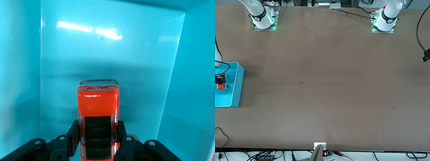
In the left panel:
- What's the camera depth reading for the bus located at (97, 107)?
- About 14.1 cm.
- Estimate how far from the lens the spot at pixel (89, 116) is.
- About 14.1 cm.
- which is nearer, the spot at pixel (9, 29) or the spot at pixel (161, 105)
- The spot at pixel (9, 29).
- Depth to the spot at pixel (75, 27), please.
- About 19.5 cm.
- What's the depth to the spot at pixel (65, 26)?
- About 19.4 cm.
- Where along the depth axis is the spot at pixel (52, 21), counting from the camera?
- About 19.1 cm.
- How far does the camera sit from the spot at pixel (200, 108)?
- About 16.0 cm.
